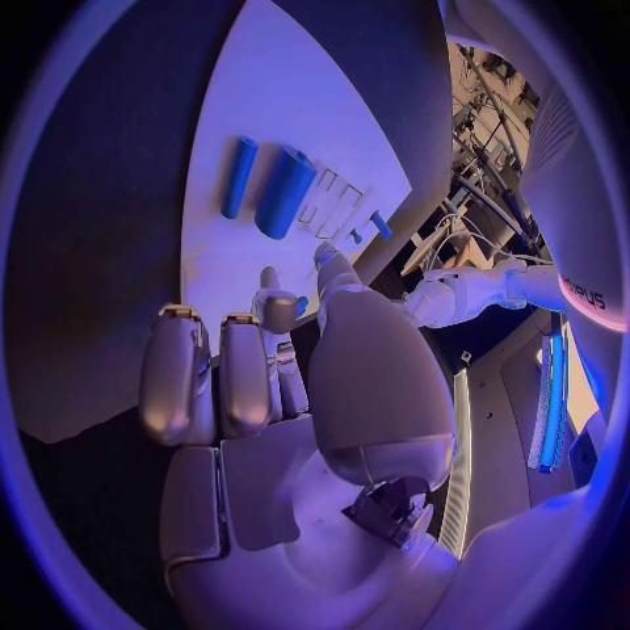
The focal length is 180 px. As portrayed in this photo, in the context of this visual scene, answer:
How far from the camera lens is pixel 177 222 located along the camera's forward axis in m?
0.11

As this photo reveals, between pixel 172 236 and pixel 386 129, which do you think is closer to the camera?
pixel 172 236

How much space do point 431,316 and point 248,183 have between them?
0.41 m

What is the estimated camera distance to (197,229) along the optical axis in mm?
123

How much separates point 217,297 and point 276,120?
171mm

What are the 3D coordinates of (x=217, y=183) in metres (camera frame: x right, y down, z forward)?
(-0.069, -0.078, 0.107)

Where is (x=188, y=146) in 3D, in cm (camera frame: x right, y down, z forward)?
(-7.7, -8.5, 7.6)

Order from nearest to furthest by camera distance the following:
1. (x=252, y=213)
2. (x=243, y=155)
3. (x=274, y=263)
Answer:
(x=243, y=155)
(x=252, y=213)
(x=274, y=263)

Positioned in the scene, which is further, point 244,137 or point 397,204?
point 397,204

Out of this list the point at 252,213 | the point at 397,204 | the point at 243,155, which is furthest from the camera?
the point at 397,204

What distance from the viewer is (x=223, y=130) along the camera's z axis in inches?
3.21

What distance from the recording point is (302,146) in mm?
125

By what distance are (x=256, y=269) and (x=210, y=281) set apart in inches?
2.39

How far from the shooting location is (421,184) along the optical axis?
0.33m

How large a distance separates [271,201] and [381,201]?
23.0 centimetres

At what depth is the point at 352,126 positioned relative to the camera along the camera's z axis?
0.435 feet

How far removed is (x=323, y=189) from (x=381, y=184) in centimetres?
13.5

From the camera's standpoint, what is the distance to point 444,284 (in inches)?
13.83

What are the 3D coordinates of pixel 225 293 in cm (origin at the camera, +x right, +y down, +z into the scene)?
(-10.9, -2.2, 21.0)

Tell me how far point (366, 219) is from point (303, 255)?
12.7 cm

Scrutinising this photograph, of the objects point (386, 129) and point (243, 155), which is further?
point (386, 129)

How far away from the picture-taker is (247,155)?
0.303 feet

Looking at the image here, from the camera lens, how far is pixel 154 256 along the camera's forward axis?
0.11m
